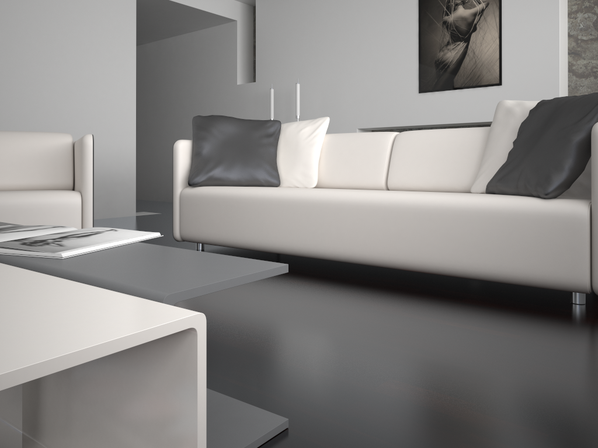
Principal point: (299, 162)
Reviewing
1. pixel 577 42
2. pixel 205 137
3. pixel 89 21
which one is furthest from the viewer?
pixel 89 21

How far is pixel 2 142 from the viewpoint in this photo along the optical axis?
9.37 feet

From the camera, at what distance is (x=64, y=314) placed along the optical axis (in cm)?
66

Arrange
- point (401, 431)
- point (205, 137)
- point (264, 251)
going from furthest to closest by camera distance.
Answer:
point (205, 137) > point (264, 251) > point (401, 431)

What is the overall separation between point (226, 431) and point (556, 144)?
5.30 feet

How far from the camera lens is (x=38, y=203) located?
2.37m

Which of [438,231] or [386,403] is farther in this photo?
[438,231]

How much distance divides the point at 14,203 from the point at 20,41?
8.28 ft

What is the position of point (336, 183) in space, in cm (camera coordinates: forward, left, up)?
(303, -22, -12)

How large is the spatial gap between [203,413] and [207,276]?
25 cm

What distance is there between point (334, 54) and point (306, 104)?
61cm

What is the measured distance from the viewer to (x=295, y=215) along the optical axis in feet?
8.22

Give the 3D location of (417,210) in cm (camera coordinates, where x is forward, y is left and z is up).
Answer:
(213, -49, -20)

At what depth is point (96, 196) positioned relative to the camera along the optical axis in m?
4.81

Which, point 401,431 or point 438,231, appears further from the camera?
point 438,231

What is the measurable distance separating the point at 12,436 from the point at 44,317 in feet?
1.14

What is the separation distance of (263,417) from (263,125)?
2.34m

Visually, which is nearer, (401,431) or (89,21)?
(401,431)

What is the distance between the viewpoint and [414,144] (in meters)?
2.81

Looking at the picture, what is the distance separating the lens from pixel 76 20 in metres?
4.67

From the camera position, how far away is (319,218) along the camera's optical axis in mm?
2420

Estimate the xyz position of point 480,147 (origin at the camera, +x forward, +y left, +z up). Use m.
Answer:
(2.59, -0.91, 0.08)

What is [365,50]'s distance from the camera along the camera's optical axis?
510 centimetres
